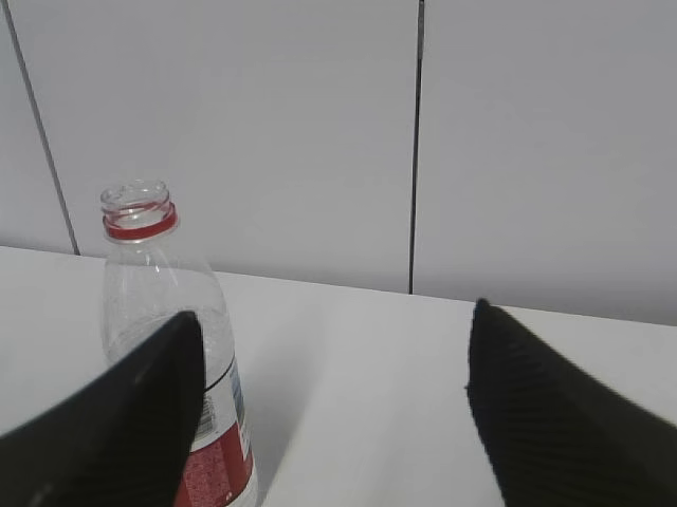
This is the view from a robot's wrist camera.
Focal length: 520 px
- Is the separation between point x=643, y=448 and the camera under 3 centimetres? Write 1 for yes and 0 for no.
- 0
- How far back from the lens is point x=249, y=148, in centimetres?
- 51.5 centimetres.
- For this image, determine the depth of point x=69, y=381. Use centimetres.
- 44.6 centimetres.
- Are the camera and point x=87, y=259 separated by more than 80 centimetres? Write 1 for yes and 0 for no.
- 0
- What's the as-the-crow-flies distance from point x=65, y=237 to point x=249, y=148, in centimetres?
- 28.7 centimetres.
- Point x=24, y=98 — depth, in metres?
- 0.553 metres.
